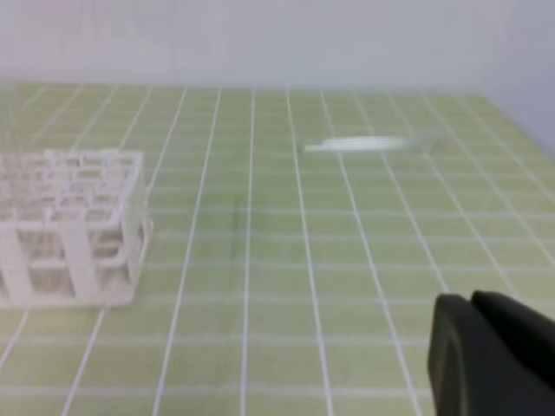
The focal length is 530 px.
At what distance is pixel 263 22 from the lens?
72.0 cm

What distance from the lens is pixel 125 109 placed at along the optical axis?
0.662m

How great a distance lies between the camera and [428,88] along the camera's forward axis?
0.766 metres

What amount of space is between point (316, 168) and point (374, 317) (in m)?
0.225

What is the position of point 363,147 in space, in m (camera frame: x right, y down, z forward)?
(0.107, -0.084, 0.591)

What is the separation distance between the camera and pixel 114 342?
1.061ft

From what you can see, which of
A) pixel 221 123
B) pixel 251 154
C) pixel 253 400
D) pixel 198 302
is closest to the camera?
pixel 253 400

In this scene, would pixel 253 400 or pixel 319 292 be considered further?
pixel 319 292

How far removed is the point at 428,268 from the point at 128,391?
0.766 feet

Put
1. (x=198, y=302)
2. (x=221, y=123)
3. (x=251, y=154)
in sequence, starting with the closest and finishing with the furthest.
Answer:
(x=198, y=302) → (x=251, y=154) → (x=221, y=123)

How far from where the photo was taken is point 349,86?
2.513 ft

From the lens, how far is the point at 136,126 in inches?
24.23

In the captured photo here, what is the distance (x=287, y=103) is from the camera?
0.704 metres

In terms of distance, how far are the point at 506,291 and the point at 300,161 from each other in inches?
9.77

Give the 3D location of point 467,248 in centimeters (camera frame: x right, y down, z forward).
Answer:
(16.0, 2.0, 42.6)

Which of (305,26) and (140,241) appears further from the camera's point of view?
(305,26)

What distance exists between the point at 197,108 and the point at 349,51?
0.235m

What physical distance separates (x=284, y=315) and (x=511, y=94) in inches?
23.71

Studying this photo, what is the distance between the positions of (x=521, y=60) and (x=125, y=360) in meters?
0.698

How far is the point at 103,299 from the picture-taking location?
1.149ft

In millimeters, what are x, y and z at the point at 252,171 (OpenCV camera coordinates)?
(-15, -52, 531)

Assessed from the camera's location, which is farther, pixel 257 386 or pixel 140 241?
pixel 140 241

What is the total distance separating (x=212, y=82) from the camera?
0.759 m
